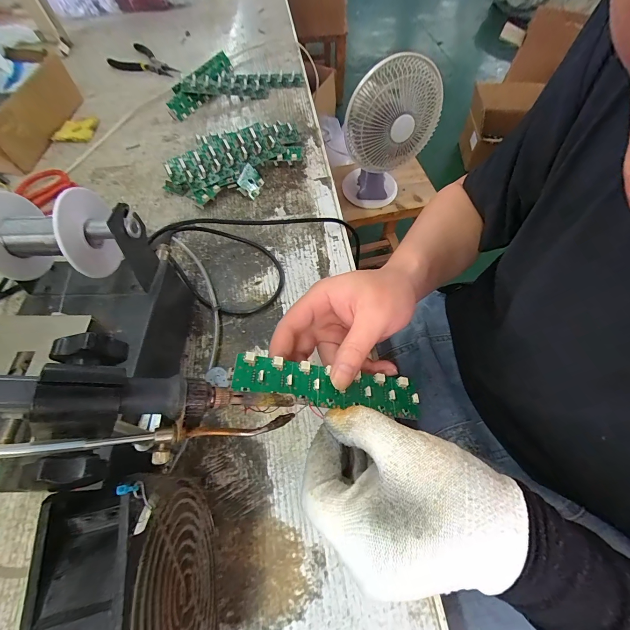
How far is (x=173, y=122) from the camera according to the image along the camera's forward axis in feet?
1.598

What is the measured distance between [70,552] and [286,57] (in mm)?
712

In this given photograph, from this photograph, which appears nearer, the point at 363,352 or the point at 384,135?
the point at 363,352

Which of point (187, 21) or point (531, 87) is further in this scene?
point (531, 87)

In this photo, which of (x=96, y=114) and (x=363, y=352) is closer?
(x=363, y=352)

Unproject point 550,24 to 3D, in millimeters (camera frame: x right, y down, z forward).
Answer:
(1021, -1258, 1317)

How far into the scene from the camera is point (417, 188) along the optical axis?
848mm

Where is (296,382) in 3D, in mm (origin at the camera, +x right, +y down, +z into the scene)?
(-13, 48, 215)

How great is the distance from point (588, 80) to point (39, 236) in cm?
42.0

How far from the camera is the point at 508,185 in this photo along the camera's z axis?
0.308m

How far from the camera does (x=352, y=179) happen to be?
0.835 m

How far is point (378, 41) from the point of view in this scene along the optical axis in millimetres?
1985

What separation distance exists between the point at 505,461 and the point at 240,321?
33.0 cm

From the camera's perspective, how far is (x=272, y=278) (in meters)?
0.344

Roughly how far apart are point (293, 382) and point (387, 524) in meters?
0.101

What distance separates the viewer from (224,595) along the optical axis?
0.215 metres

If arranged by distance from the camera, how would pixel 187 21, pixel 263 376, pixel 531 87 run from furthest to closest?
pixel 531 87 → pixel 187 21 → pixel 263 376

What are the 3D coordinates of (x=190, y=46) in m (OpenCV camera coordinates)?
(-0.250, -0.540, 0.621)

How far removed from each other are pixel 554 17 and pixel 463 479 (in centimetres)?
202.9

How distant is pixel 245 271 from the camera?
0.350 m

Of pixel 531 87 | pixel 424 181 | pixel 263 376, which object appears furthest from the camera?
pixel 531 87

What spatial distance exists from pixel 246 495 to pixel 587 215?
0.344 meters

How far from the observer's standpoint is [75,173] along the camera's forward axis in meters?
0.438
